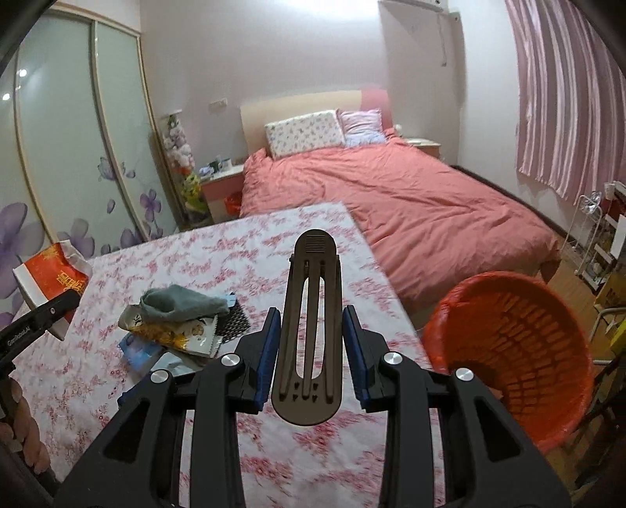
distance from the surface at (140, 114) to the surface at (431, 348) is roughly 251.7 centimetres
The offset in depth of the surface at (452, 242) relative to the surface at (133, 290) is 39.3 centimetres.
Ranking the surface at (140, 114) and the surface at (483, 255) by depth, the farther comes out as the surface at (140, 114).
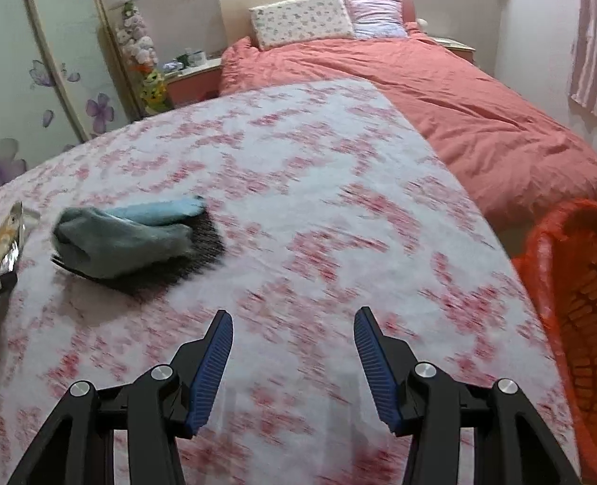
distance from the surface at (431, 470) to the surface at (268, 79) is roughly 137.4 centimetres
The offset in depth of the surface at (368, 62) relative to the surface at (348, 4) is -28.6 centimetres.
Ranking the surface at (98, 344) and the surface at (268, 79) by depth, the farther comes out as the surface at (268, 79).
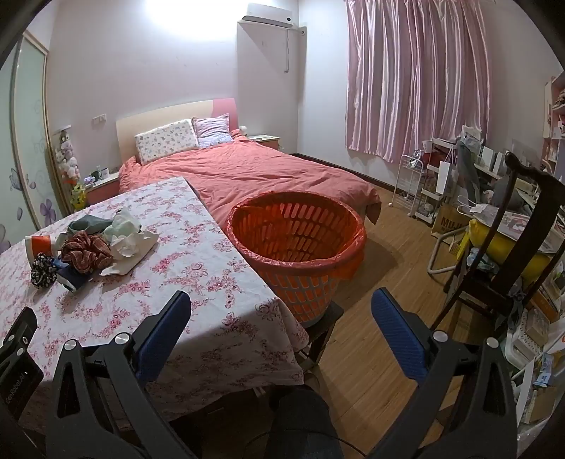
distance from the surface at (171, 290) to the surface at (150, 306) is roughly 3.8 centimetres
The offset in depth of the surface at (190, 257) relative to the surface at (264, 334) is 5.6 centimetres.
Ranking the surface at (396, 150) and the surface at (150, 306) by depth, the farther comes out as the surface at (396, 150).
